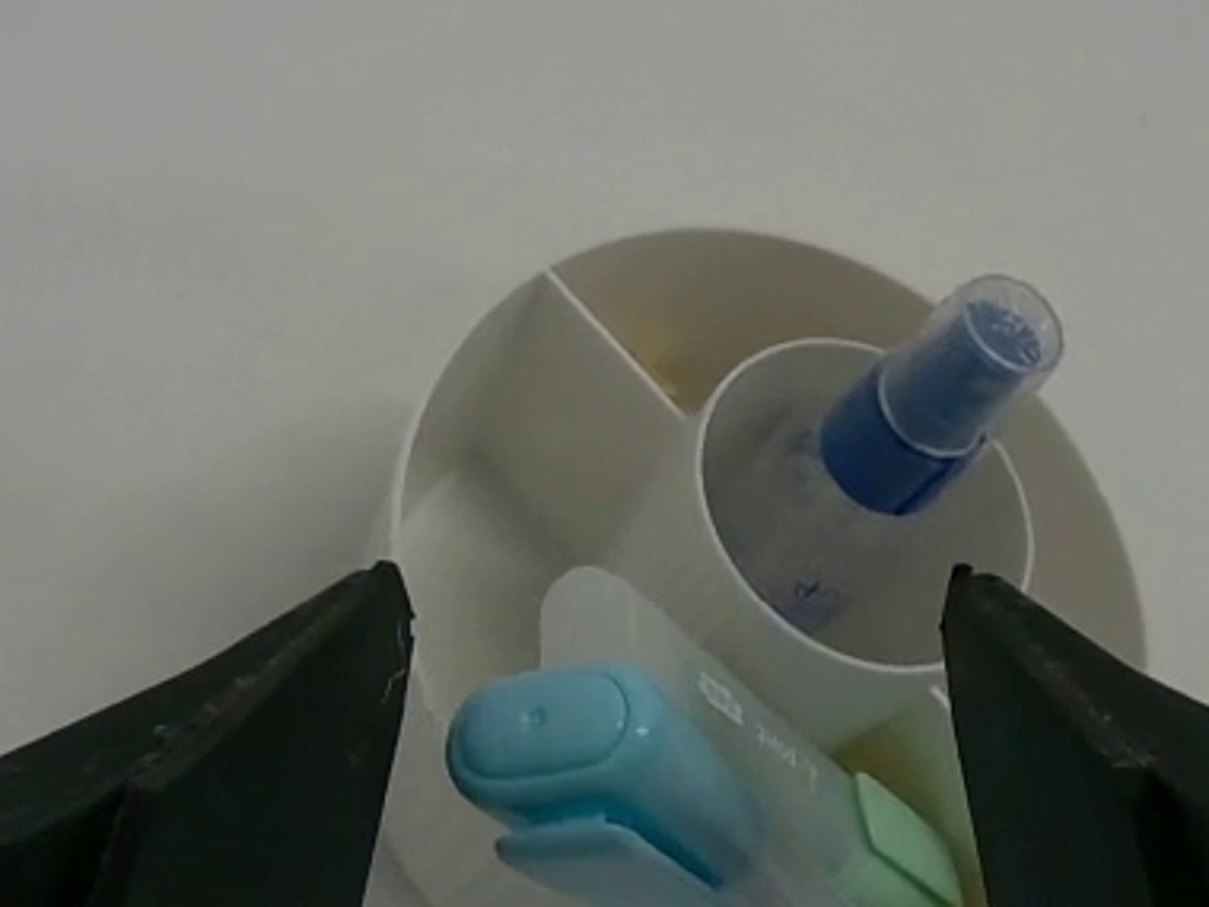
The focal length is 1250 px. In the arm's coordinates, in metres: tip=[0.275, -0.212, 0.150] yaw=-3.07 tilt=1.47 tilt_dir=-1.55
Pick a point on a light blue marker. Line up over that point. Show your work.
Light blue marker: at (621, 768)
Going straight down, the gripper lands at: (586, 697)
Offset right in the image ≈ 0.004 m
Offset up in the image ≈ -0.009 m
Image right, in the arm's axes = (cos(yaw), sin(yaw)) = (cos(-3.07), sin(-3.07)) = (-0.997, -0.072)
Image up, in the arm's axes = (-sin(yaw), cos(yaw)) = (0.072, -0.997)
Move = offset right × image right + offset up × image up = 0.004 × (-0.997, -0.072) + (-0.009) × (0.072, -0.997) = (-0.005, 0.009) m
Target = tip + move = (0.275, -0.212) + (-0.005, 0.009) = (0.270, -0.203) m
Distance to move = √((-0.005)² + 0.009²) = 0.010 m
Lined up to begin with (within 0.02 m)? 0.010 < 0.02, so yes
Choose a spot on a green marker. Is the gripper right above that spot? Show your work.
Green marker: at (901, 854)
Going straight down, the gripper lands at: (586, 697)
Offset right in the image ≈ 0.063 m
Offset up in the image ≈ -0.008 m
Image right, in the arm's axes = (cos(yaw), sin(yaw)) = (cos(-3.07), sin(-3.07)) = (-0.997, -0.072)
Image up, in the arm's axes = (-sin(yaw), cos(yaw)) = (0.072, -0.997)
Move = offset right × image right + offset up × image up = 0.063 × (-0.997, -0.072) + (-0.008) × (0.072, -0.997) = (-0.063, 0.003) m
Target = tip + move = (0.275, -0.212) + (-0.063, 0.003) = (0.212, -0.209) m
Distance to move = √((-0.063)² + 0.003²) = 0.063 m
Lined up (within 0.02 m)? 0.063 ≥ 0.02, so no
